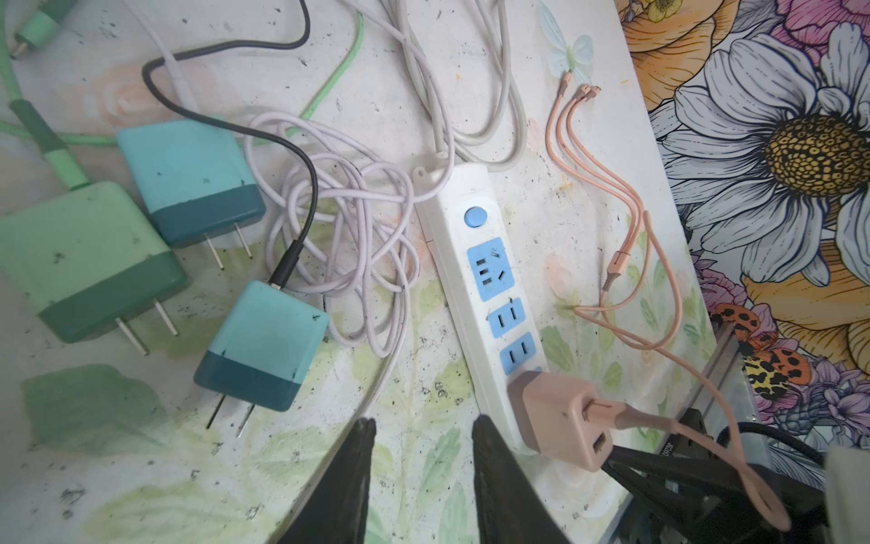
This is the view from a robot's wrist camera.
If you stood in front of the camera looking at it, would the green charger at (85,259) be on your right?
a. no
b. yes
b
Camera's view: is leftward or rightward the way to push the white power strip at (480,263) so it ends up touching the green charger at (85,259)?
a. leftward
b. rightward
a
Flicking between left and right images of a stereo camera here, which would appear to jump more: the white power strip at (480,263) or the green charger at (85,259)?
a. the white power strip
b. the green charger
b
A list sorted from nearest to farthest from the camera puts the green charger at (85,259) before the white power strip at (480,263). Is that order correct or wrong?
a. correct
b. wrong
a
